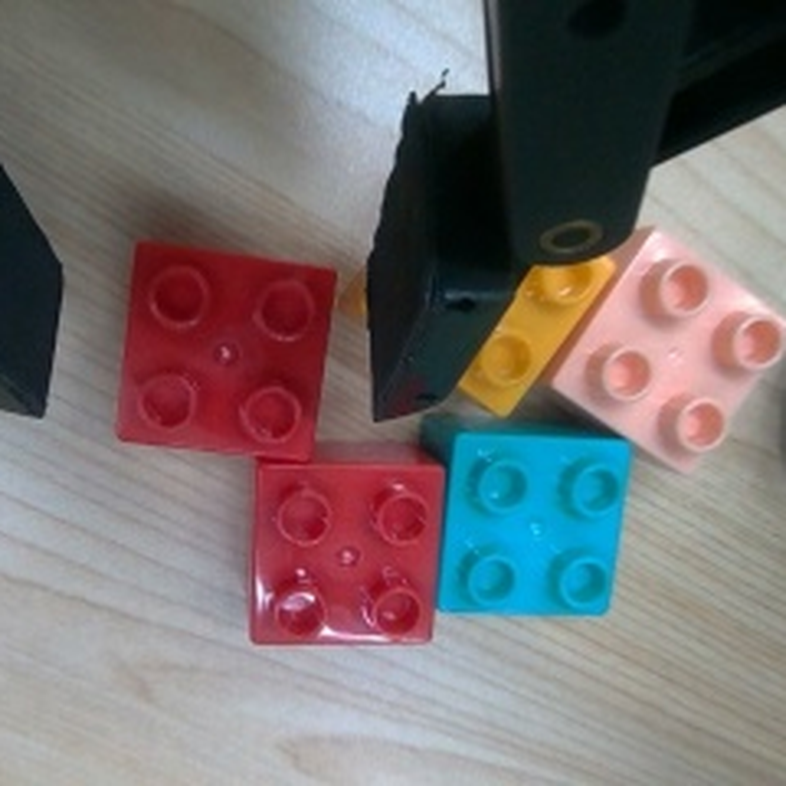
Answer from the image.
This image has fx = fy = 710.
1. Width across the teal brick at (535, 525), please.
Approx. 31 millimetres.
